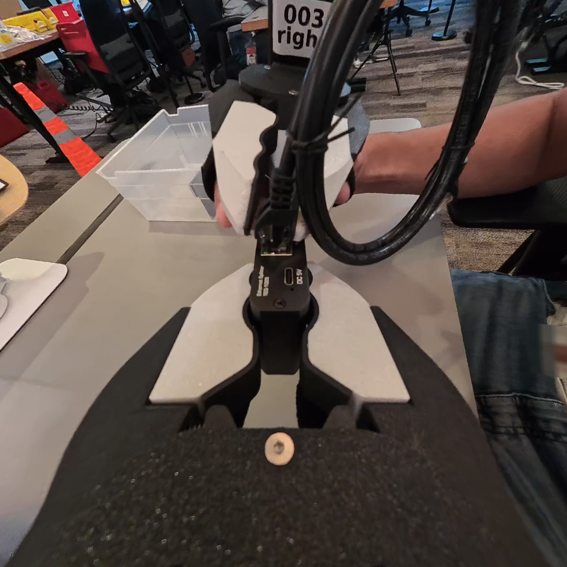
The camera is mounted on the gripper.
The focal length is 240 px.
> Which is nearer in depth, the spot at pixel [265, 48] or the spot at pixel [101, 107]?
the spot at pixel [265, 48]
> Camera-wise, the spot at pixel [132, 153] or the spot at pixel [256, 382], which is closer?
the spot at pixel [256, 382]
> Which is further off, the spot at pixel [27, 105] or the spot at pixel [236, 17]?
the spot at pixel [27, 105]
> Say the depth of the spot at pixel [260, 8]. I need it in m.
1.4 m
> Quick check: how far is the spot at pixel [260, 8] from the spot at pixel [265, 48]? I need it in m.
0.2 m
